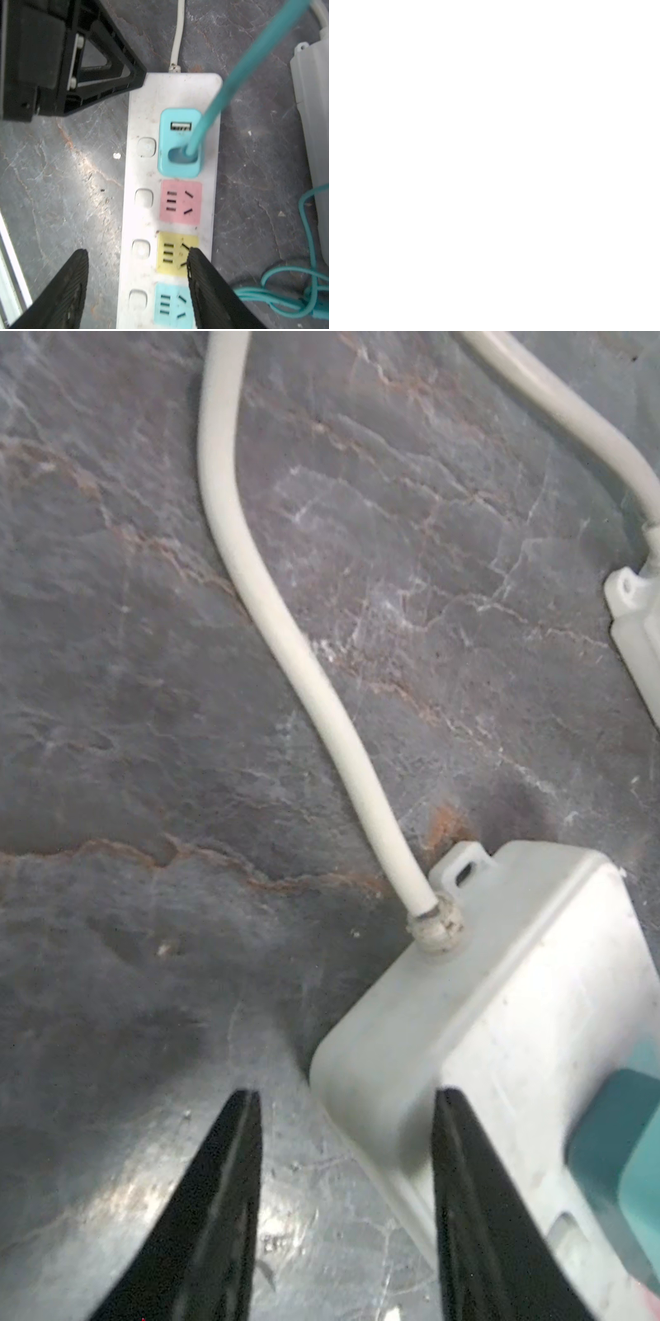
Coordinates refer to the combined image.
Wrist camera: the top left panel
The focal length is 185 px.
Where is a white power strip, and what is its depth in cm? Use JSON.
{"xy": [142, 171], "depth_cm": 16.0}
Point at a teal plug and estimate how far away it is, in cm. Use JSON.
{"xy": [180, 143], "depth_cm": 11.1}
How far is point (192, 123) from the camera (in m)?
0.111
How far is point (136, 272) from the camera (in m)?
0.162
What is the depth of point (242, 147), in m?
0.177
